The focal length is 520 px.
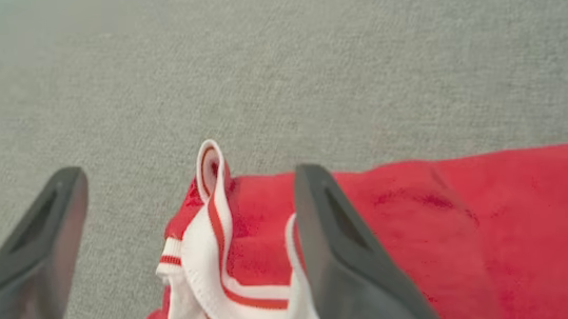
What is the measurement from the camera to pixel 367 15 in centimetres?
31.6

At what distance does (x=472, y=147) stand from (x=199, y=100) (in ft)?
0.505

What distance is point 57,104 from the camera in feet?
1.195

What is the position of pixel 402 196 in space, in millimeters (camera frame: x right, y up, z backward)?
(45, -14, -220)

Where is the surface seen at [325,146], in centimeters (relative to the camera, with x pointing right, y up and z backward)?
(1.9, 0.6, -26.3)

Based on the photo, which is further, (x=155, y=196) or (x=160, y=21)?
(x=160, y=21)

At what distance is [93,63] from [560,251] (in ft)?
1.058

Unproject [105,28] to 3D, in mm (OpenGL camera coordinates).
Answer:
(-150, 111, -418)

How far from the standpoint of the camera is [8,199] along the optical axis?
0.311 meters

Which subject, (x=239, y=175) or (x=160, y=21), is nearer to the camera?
(x=239, y=175)

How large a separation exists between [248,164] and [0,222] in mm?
165

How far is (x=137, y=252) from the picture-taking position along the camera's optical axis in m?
0.257

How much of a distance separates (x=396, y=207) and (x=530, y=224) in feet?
0.145

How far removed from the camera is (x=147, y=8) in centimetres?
41.5

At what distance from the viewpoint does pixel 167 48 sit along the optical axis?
1.195ft

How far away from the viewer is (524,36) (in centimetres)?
26.7

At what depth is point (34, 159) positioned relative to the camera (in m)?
0.329

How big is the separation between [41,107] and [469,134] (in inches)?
11.49

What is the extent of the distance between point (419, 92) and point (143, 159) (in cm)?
15.3

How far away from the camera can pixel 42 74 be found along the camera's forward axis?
40.1cm
